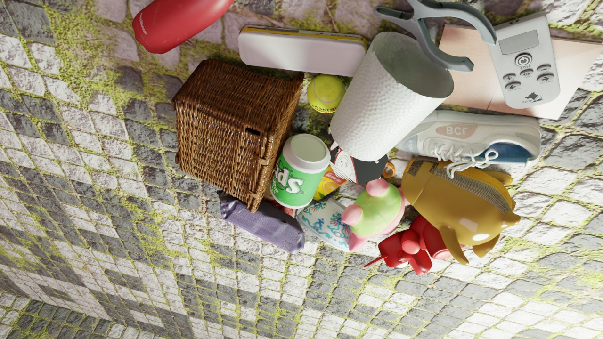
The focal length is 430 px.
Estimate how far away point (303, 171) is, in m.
0.77
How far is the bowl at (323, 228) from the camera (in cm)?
96.6
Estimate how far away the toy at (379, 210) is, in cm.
91.9
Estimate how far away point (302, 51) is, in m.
0.67
